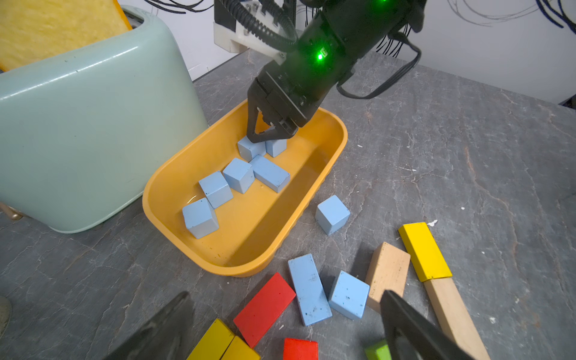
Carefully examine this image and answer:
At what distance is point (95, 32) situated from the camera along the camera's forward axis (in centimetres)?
19.3

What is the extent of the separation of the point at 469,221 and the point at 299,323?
0.26 m

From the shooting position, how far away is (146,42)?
20.3 centimetres

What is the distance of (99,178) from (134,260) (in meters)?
0.10

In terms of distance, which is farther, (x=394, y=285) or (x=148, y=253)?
(x=148, y=253)

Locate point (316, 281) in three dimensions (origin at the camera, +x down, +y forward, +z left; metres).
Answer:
(0.100, 0.214, -0.032)

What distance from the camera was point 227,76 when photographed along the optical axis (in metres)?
0.47

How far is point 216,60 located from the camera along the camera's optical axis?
0.52 metres

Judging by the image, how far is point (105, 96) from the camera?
19.2cm

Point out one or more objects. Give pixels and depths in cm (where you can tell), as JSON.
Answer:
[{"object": "green block", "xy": [377, 352]}, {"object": "yellow tray", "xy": [249, 236], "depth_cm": 25.3}]

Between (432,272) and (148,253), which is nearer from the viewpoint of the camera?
(432,272)

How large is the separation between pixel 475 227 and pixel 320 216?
0.681 ft

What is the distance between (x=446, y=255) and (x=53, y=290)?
1.484 feet

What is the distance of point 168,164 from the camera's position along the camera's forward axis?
23.5 cm

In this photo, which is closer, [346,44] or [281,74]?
[346,44]

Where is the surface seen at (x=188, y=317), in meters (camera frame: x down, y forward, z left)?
(0.057, 0.090, 0.044)

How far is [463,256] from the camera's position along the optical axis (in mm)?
244

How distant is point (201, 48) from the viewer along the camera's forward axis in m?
0.48
